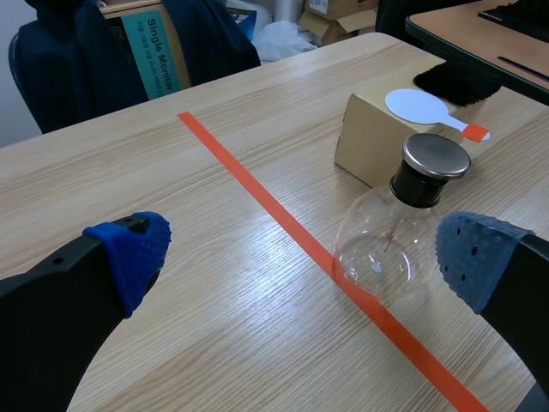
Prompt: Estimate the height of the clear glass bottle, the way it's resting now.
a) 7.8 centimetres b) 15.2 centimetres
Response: b)

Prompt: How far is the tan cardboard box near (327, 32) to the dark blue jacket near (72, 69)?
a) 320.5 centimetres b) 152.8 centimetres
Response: b)

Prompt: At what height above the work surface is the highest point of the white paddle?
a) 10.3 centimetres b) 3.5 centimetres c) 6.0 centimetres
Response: a)

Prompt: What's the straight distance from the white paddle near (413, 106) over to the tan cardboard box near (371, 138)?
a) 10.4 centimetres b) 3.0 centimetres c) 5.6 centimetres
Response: c)

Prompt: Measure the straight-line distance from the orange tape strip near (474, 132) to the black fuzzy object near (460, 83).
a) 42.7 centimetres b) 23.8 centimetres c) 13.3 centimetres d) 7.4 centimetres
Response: d)

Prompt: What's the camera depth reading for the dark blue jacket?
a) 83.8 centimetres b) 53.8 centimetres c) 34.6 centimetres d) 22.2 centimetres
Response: b)

